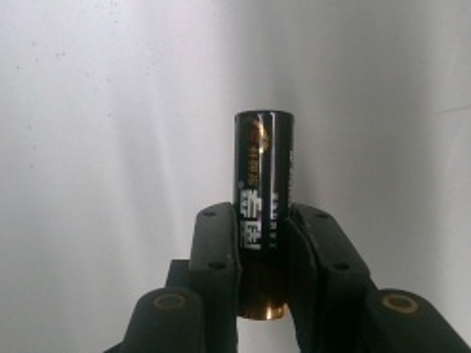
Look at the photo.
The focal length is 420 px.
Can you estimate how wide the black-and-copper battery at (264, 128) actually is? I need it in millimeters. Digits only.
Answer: 12
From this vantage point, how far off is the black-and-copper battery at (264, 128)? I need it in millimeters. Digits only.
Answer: 93
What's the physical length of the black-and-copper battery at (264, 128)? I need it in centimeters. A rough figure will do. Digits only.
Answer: 5
